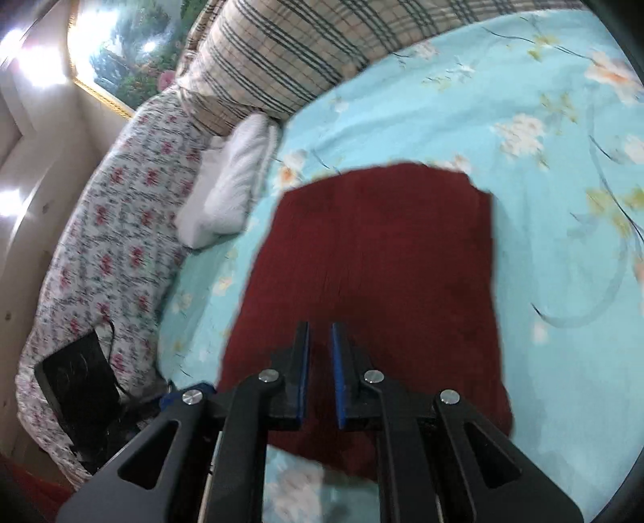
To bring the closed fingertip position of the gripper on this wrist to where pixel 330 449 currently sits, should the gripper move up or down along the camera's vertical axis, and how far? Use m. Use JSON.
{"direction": "down", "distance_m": 0.059}

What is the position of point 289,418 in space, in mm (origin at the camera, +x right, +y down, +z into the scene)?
(-9, 44, 63)

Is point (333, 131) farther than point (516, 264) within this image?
Yes

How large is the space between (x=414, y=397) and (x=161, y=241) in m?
0.651

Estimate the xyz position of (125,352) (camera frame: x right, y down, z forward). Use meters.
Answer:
(-0.448, 0.198, 0.419)

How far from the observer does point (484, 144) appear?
182mm

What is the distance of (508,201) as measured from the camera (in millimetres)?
151

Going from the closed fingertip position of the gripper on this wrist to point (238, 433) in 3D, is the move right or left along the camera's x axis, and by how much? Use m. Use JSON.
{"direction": "left", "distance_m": 0.022}

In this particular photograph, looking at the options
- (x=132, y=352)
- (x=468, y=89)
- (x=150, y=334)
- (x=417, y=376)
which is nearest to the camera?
(x=417, y=376)

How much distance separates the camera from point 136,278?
47.2cm

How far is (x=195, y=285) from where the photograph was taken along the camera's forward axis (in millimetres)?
535

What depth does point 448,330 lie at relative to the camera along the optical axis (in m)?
0.111

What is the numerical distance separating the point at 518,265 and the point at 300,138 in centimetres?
43.6

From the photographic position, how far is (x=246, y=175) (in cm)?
49.2

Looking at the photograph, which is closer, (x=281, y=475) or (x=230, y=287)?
(x=281, y=475)

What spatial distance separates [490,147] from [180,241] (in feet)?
2.285

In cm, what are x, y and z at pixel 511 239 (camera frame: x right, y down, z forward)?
(14.1, -2.0, 14.0)

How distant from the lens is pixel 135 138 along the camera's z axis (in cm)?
46.5

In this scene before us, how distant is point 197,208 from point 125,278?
0.832ft

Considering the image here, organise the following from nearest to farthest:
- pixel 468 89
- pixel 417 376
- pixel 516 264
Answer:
pixel 417 376
pixel 516 264
pixel 468 89

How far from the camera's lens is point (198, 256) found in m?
0.598

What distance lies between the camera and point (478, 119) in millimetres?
191

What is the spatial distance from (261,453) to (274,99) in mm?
601

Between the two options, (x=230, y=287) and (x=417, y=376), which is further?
(x=230, y=287)

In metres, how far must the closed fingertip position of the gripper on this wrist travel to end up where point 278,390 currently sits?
0.058

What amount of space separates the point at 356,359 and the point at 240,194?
47.1cm

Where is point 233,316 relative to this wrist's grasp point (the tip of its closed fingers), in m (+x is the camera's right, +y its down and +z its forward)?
(-0.126, 0.037, 0.217)
